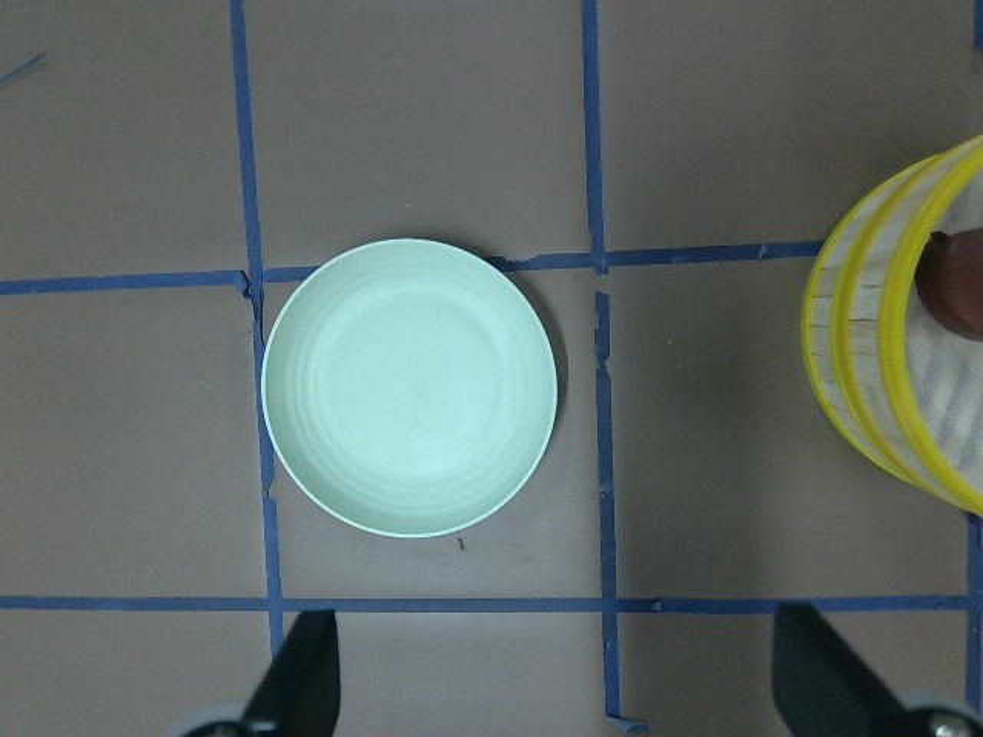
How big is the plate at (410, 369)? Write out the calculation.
Real size ≈ 20.1 cm
Edges: (409, 240), (409, 536)
Apparent size = 536 − 240 = 296 px
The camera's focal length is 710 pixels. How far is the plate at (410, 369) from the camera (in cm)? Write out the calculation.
Distance from the camera = focal length × real size / apparent size = 710 × 20.1 / 296 = 48.2 cm
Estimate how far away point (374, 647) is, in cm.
52.1
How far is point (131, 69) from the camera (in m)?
0.506
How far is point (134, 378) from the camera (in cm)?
52.3
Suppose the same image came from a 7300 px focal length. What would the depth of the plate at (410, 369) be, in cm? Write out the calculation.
Distance from the camera = focal length × real size / apparent size = 7300 × 20.1 / 296 = 495.7 cm
